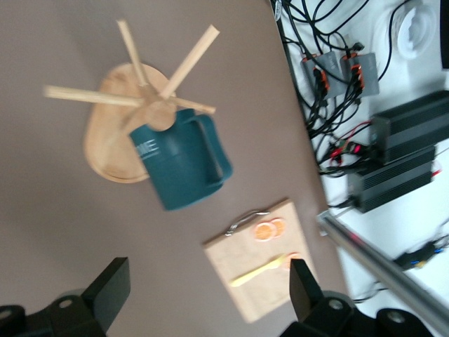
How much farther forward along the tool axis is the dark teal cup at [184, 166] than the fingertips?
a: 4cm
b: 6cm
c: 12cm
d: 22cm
c
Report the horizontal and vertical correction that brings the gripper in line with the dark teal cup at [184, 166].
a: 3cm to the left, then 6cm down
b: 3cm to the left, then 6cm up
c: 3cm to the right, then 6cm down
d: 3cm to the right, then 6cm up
b
